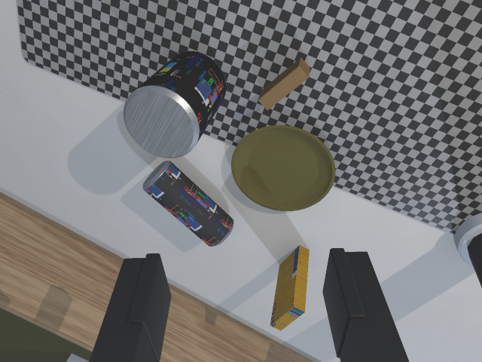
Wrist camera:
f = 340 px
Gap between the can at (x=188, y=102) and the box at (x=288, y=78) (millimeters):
40
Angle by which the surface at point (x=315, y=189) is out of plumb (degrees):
70
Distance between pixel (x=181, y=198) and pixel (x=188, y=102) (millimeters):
184
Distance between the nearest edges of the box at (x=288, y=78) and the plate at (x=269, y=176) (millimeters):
27
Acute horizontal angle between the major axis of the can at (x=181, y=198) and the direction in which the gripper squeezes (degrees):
49
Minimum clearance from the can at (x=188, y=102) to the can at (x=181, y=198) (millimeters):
77
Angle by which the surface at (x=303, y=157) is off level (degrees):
0
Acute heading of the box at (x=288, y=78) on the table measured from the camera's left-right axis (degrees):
45
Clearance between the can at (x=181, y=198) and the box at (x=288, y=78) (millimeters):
158
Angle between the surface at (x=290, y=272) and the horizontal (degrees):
90
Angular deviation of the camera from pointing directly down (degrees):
39
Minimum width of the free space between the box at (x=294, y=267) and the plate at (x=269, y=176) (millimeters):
80
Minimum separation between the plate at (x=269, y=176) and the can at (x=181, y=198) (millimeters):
45
